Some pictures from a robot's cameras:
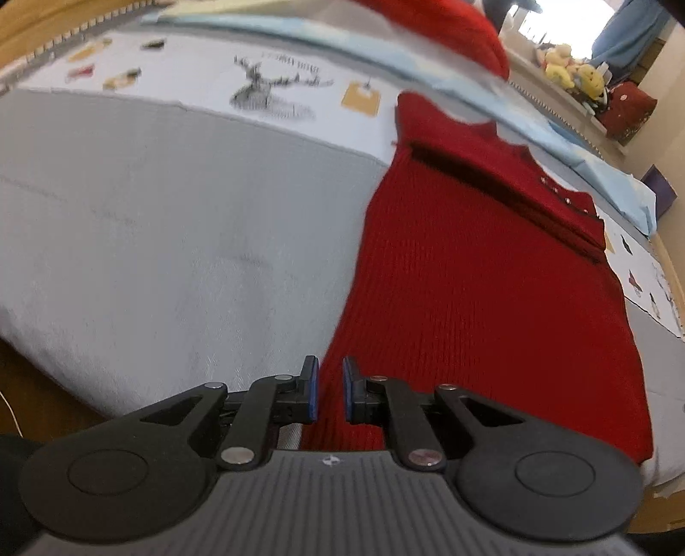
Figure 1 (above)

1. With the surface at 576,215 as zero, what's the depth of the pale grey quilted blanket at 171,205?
-187 mm.
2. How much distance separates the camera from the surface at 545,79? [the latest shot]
995 mm.
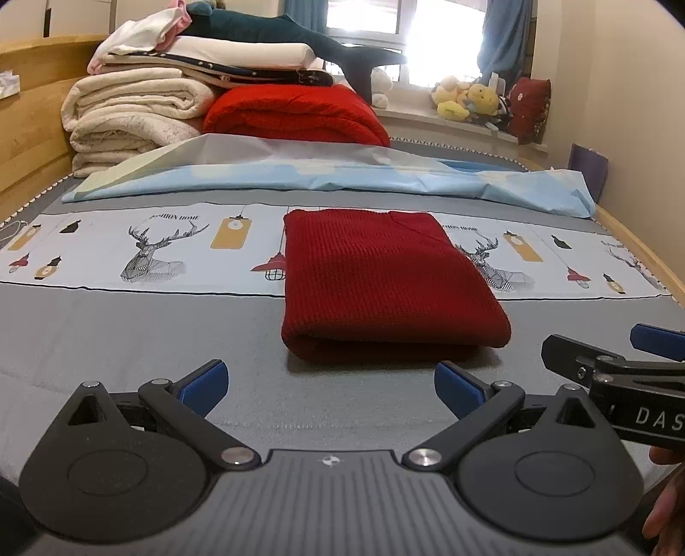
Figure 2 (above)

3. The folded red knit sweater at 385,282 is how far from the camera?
356 mm.
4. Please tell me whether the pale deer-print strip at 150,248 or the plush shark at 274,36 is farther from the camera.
The plush shark.
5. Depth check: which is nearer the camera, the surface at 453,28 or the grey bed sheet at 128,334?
The grey bed sheet at 128,334.
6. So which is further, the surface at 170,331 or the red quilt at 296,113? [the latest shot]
The red quilt at 296,113.
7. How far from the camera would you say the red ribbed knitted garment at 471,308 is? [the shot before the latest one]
287 mm.
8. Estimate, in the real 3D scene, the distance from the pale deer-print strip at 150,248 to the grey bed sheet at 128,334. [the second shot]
235 mm.
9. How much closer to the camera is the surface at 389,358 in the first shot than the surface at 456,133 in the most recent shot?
1127 mm.
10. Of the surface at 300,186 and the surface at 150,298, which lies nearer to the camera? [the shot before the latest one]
The surface at 150,298.
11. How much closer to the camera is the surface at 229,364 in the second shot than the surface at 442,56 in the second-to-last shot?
357 mm.
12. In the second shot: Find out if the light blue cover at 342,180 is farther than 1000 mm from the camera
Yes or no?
No.
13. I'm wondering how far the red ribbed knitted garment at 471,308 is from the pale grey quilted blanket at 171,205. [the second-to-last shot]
302 mm.
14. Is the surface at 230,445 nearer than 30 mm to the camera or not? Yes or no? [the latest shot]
No.
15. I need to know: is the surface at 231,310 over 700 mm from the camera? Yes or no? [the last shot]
No.
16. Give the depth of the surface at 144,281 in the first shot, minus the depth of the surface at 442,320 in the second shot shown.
-109 mm.
